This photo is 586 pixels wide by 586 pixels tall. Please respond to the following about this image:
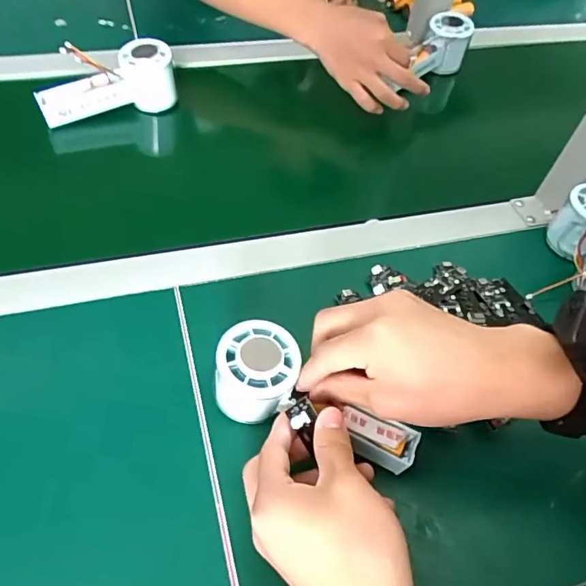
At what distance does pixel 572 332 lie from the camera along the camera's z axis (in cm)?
27.9

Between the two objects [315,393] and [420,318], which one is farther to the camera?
[315,393]

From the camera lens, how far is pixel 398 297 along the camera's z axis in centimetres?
32.2

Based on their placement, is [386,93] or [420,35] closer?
[386,93]

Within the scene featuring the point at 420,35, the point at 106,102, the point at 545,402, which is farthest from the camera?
the point at 420,35

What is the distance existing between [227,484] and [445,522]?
0.503 feet

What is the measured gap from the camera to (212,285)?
453 millimetres

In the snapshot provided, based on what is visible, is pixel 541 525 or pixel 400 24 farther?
pixel 400 24

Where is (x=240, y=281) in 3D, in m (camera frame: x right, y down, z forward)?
(-0.046, -0.011, 0.460)

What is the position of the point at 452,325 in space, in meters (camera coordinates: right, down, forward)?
(0.097, 0.020, 0.314)

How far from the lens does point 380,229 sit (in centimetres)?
52.5

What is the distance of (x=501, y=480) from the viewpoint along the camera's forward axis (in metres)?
0.381

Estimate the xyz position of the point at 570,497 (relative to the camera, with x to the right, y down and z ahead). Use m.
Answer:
(0.204, 0.150, 0.379)

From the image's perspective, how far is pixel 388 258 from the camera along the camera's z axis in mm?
494

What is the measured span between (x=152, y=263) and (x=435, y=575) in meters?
0.332

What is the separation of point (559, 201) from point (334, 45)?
11.62 inches

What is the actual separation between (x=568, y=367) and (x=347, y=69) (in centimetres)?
41.3

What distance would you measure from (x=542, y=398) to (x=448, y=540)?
127mm

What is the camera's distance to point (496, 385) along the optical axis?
30.0 cm

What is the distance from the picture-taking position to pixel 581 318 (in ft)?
0.902

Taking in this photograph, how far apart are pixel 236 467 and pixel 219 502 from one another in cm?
2.5

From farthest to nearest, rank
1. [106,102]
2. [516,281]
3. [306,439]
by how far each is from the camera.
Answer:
[106,102], [516,281], [306,439]

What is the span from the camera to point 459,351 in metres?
0.302
